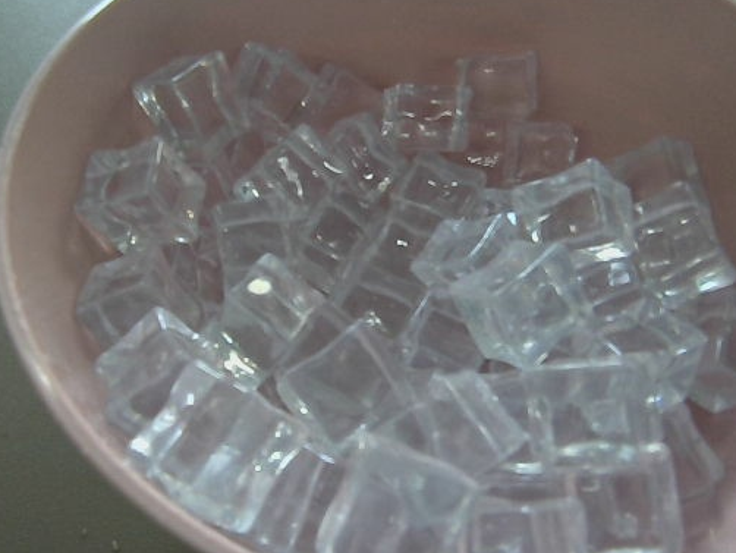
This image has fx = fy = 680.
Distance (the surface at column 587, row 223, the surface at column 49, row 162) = 5.7 in.
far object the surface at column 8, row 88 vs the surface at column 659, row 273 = The surface at column 8, row 88.
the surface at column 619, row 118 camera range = 8.7 in.
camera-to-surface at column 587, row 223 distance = 7.9 in.
